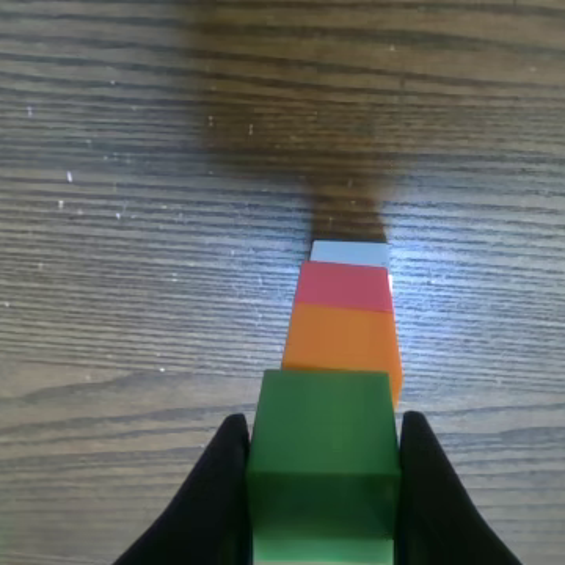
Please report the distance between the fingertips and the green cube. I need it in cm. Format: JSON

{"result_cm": 1.5}

